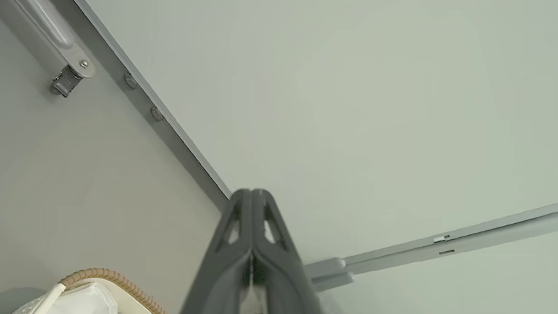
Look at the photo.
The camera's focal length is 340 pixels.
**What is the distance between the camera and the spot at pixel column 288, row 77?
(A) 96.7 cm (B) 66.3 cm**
(B) 66.3 cm

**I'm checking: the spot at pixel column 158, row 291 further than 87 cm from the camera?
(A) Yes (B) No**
(B) No

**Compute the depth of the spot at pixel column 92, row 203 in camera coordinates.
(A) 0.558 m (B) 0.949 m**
(A) 0.558 m

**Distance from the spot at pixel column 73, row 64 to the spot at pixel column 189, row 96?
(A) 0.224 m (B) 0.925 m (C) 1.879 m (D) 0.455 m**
(A) 0.224 m

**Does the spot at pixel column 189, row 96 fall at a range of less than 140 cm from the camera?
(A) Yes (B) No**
(A) Yes

